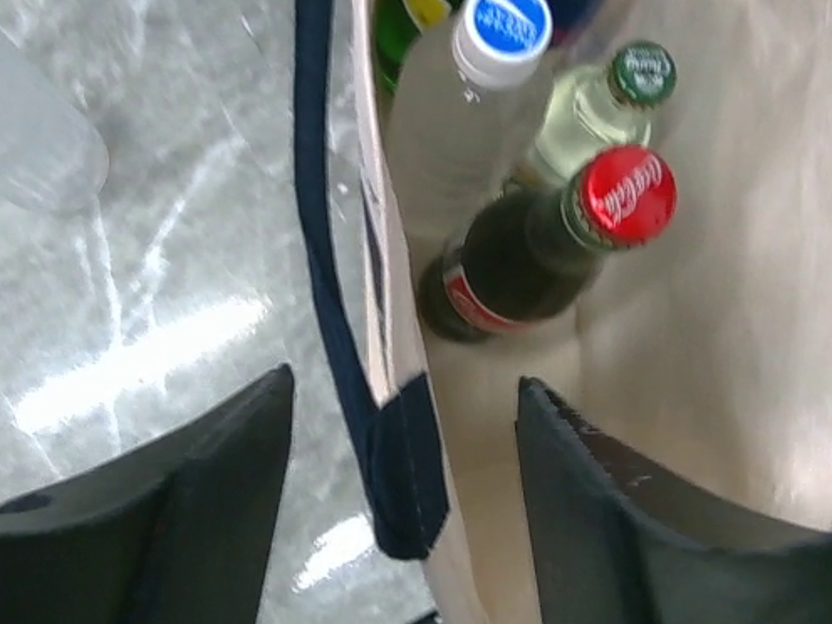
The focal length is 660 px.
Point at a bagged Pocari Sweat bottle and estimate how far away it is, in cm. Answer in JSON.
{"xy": [475, 86], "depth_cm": 23.1}
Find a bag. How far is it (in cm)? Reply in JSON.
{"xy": [774, 351], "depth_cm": 24.4}
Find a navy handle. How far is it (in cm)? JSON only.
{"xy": [393, 438], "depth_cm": 15.6}
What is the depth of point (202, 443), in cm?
9.9
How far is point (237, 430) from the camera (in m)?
0.107
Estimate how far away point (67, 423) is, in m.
0.377
